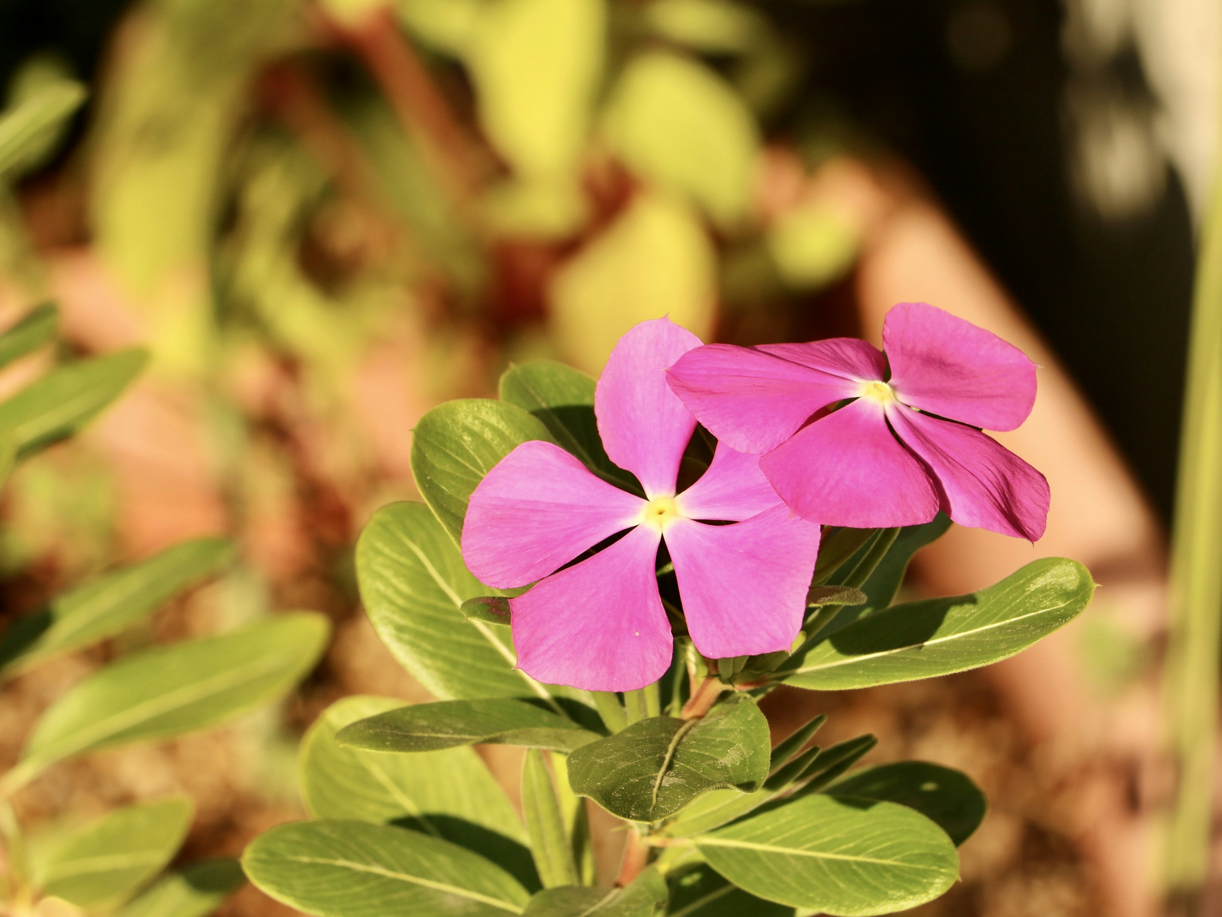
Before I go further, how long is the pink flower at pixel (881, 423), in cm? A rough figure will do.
Roughly 4cm
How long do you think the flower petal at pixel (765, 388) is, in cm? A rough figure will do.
Roughly 2cm
